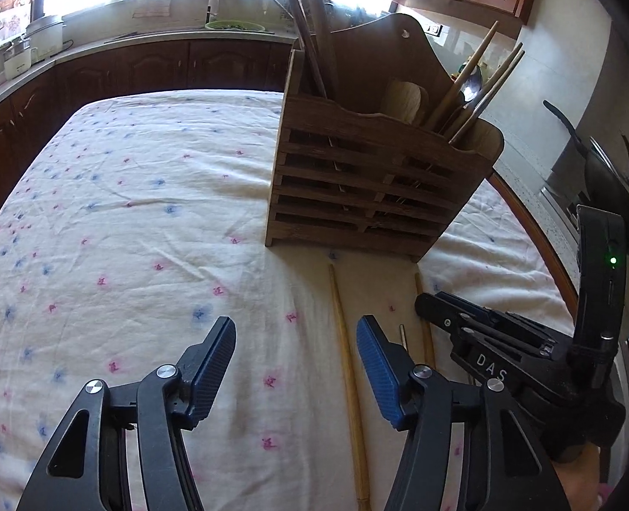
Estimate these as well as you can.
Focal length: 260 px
The Euclidean distance from the spot at pixel <88, 251> to the long pale bamboo chopstick seen at <349, 383> measures 8 inches.
In camera coordinates, the long pale bamboo chopstick seen at <349, 383> has a depth of 6 inches.
The direct distance between the thin metal chopstick seen at <401, 336> and the spot at pixel <191, 277> works out to 6 inches.
From the viewpoint of this photo, the thin metal chopstick seen at <401, 336> is 7 inches away.
The camera is separated from the spot at pixel <484, 69> by 5 inches.
